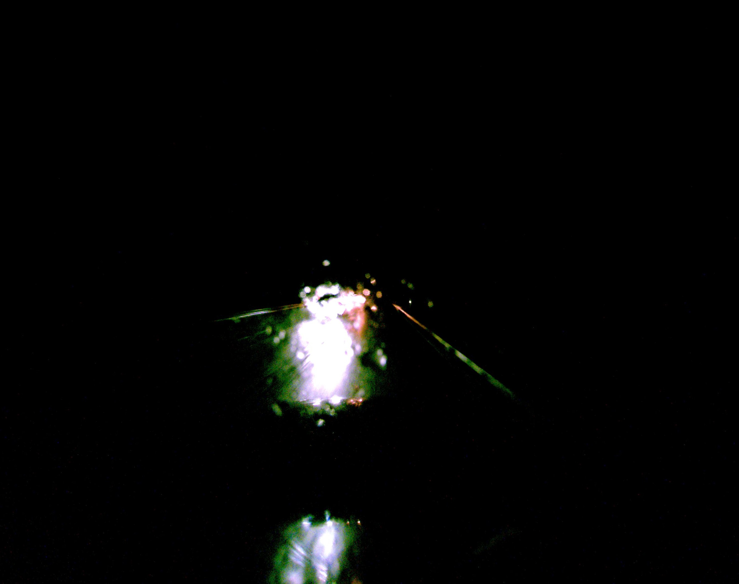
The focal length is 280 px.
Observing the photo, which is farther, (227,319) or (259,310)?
(259,310)

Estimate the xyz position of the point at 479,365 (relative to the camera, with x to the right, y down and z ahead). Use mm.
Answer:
(2030, 1436, 5357)

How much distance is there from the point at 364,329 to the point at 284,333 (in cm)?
321

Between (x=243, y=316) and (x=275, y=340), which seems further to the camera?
(x=243, y=316)

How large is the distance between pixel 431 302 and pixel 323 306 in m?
10.0

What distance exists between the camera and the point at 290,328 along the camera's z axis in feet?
39.6

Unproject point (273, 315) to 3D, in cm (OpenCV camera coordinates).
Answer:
(-596, 147, 1624)

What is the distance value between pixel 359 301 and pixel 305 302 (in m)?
20.6

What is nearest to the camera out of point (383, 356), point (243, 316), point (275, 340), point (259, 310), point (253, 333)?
point (383, 356)

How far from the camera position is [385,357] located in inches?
262

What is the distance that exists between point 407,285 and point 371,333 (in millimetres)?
36555

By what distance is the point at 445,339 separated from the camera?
826 centimetres

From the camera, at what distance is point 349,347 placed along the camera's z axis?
25.1 feet

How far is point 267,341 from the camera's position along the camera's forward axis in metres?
9.13

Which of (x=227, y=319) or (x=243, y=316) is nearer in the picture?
(x=227, y=319)

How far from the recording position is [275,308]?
53.7 feet

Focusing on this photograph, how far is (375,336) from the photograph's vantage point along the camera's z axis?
962 cm

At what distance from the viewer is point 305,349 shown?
7472 mm

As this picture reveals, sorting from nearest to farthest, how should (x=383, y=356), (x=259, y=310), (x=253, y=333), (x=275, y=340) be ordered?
(x=383, y=356) < (x=275, y=340) < (x=253, y=333) < (x=259, y=310)

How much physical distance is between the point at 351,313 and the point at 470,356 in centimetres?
1445

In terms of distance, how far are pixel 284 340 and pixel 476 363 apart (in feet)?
20.2

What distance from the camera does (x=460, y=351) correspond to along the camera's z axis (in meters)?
6.61

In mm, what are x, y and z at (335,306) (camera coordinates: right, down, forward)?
(-2750, 1119, 19220)
